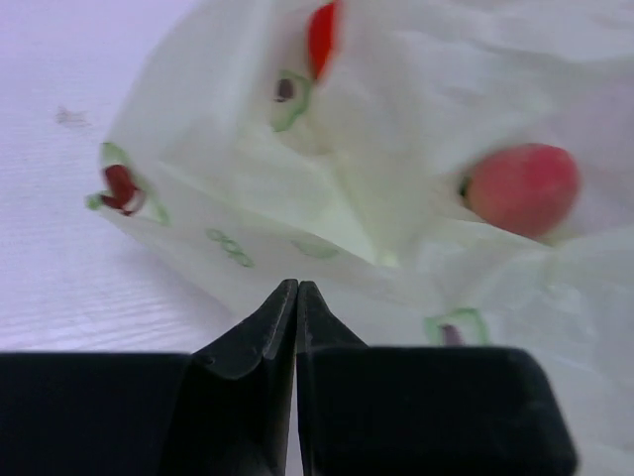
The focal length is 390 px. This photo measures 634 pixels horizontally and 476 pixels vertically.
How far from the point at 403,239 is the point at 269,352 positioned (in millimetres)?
192

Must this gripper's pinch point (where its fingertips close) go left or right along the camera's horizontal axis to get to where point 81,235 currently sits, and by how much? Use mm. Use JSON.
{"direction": "left", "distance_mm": 127}

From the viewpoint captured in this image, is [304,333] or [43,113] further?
[43,113]

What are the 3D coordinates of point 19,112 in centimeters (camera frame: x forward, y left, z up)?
(22.8, 17.5, 7.8)

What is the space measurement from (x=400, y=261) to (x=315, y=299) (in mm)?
144

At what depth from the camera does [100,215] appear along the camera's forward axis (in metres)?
0.227

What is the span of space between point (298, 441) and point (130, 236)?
0.202m

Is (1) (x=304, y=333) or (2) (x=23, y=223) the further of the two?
(2) (x=23, y=223)

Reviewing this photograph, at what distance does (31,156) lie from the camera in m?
0.223

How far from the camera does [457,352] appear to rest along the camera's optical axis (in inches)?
1.32

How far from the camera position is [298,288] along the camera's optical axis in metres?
0.135

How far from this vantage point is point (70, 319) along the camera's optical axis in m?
0.206

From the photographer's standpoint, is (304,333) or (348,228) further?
(348,228)

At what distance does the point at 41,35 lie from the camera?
24.7 centimetres

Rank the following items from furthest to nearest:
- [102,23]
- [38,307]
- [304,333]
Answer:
[102,23] > [38,307] > [304,333]

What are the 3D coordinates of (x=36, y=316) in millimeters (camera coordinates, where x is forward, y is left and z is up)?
(201, 145, -38)

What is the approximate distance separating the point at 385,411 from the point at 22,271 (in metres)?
0.237

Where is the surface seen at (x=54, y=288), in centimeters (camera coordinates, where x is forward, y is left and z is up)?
(20.7, 14.0, -2.4)

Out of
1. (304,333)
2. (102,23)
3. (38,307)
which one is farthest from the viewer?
(102,23)

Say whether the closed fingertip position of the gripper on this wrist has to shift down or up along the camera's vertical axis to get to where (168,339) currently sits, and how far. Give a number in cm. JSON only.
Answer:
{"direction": "down", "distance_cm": 3.7}

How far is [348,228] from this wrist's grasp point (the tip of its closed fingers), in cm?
10.6

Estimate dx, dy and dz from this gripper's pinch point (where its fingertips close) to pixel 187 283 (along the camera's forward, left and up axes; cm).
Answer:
(8.3, 7.0, -0.6)

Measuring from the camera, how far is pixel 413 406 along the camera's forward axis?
1.20 inches

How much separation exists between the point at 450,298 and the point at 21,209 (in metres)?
0.256

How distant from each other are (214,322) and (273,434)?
6.88 inches

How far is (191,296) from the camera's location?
9.10 inches

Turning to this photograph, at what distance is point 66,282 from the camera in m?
0.210
